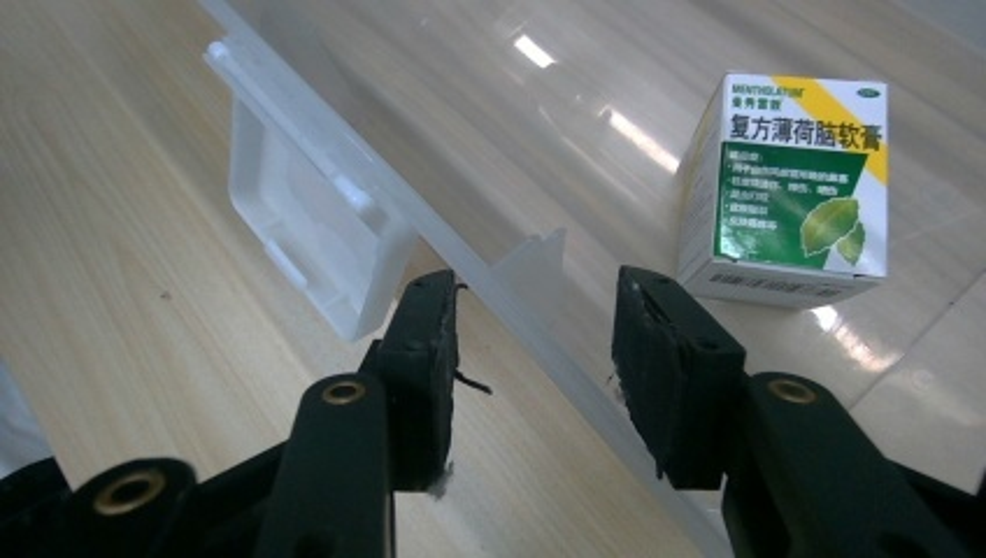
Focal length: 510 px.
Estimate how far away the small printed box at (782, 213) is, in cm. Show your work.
Physical size ≈ 7.0 cm
Edges: (782, 77), (782, 303)
Apparent size = 303 - 77 = 226 px
Depth = focal length · physical size / apparent size = 510 · 7.0 / 226 = 15.8 cm
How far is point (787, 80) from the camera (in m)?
0.152
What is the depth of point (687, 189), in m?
0.192
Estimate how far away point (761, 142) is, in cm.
14.8
